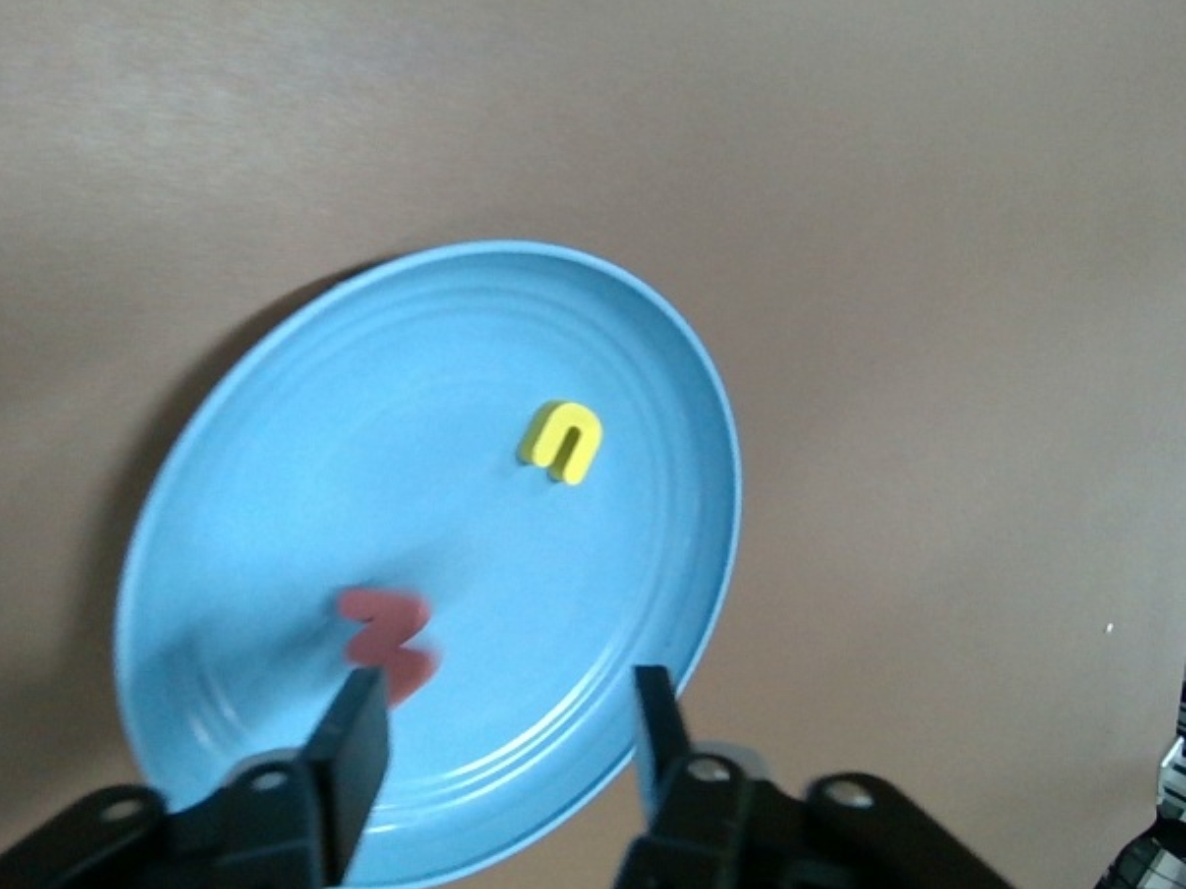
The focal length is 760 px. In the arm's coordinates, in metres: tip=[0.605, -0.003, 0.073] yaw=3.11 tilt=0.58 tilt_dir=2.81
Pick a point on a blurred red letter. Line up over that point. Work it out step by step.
Blurred red letter: pixel (384, 636)
Going straight down, the gripper lands at: (388, 569)
Offset right in the picture ≈ -0.006 m
Offset up in the picture ≈ -0.016 m
Picture right, in the arm's axes = (cos(yaw), sin(yaw)) = (cos(3.11), sin(3.11)) = (-1.000, 0.032)
Picture up, in the arm's axes = (-sin(yaw), cos(yaw)) = (-0.032, -1.000)
Move = offset right * picture right + offset up * picture up = -0.006 * (-1.000, 0.032) + (-0.016) * (-0.032, -1.000) = (0.007, 0.016) m
Target = tip + move = (0.605, -0.003) + (0.007, 0.016) = (0.612, 0.013) m
Distance to move = sqrt(0.007^2 + 0.016^2) = 0.017 m
Lined up already (within 0.02 m)? 0.017 < 0.02, so yes
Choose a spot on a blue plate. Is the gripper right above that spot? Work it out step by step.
Blue plate: pixel (264, 539)
Going straight down, the gripper lands at: (388, 569)
Offset right in the picture ≈ -0.034 m
Offset up in the picture ≈ 0.018 m
Picture right, in the arm's axes = (cos(yaw), sin(yaw)) = (cos(3.11), sin(3.11)) = (-1.000, 0.032)
Picture up, in the arm's axes = (-sin(yaw), cos(yaw)) = (-0.032, -1.000)
Move = offset right * picture right + offset up * picture up = -0.034 * (-1.000, 0.032) + 0.018 * (-0.032, -1.000) = (0.033, -0.019) m
Target = tip + move = (0.605, -0.003) + (0.033, -0.019) = (0.638, -0.022) m
Distance to move = sqrt(0.033^2 + (-0.019)^2) = 0.038 m
Lined up (within 0.02 m)? 0.038 >= 0.02, so no
